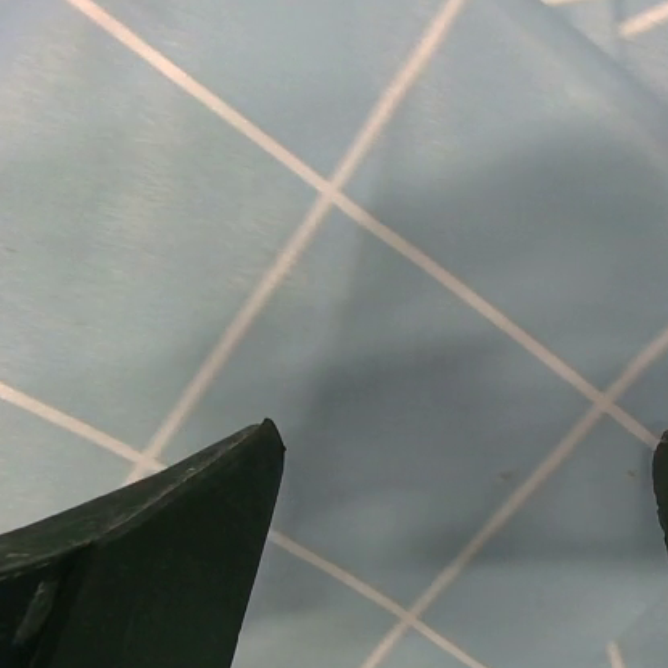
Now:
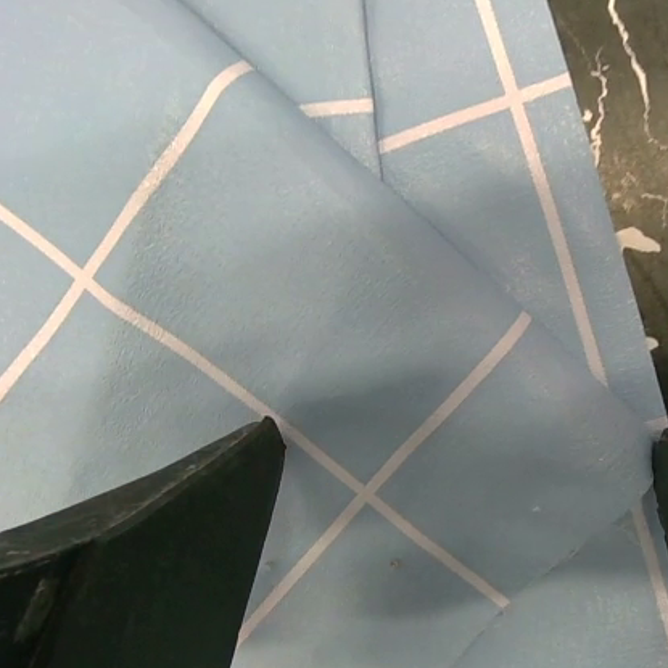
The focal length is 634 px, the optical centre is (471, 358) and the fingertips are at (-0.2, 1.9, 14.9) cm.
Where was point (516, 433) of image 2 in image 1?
out of view
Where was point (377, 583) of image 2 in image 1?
[611, 494]
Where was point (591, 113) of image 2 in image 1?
out of view
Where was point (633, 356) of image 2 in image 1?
out of view
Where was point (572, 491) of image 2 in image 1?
out of view
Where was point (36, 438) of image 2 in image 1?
[284, 350]
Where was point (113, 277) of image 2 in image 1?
[358, 188]
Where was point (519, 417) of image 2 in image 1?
out of view
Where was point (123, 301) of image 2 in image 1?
[367, 212]
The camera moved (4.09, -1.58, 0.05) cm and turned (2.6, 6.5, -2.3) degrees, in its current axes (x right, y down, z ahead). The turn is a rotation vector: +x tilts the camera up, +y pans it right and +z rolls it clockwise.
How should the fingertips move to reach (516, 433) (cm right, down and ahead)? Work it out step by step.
Match in image 1: out of view, so can't triangulate
Depth ≈ 15.3 cm
Right of the camera = (x − centre x) × depth ÷ focal length = (516 − 471) × 15.3 ÷ 634 = 1.1 cm
Down from the camera = (y − centre y) × depth ÷ focal length = (433 − 358) × 15.3 ÷ 634 = 1.8 cm
From the fingertips = (right, down, depth) − fingertips = (1.1, 1.8, 15.3) − (-0.2, 1.9, 14.9) = (1.3, -0.1, 0.4) cm
Between the fingers? yes
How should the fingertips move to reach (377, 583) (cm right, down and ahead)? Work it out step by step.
Match in image 1: (611, 494)
Lens distortion: small
Corrected for the turn = (611, 494) rotated by (-2.6, -6.5, 2.3) degrees = (532, 526)
Disparity in x = 532 − 377 = 155 px
Pixels from centre = 532 − 471 = 61 px
Depth = (focal length × move right − pixels from centre × move ahead) ÷ disparity = (634 × 4.09 − 61 × 0.05) ÷ 155 = (2593.06 − 3.05) ÷ 155 = 2590.01 ÷ 155 = 16.7 cm
Right of the camera = (x − centre x) × depth ÷ focal length = (377 − 471) × 16.7 ÷ 634 = -2.5 cm
Down from the camera = (y − centre y) × depth ÷ focal length = (583 − 358) × 16.7 ÷ 634 = 5.9 cm
From the fingertips = (right, down, depth) − fingertips = (-2.5, 5.9, 16.7) − (-0.2, 1.9, 14.9) = (-2.3, 4.0, 1.8) cm
Between the fingers? no
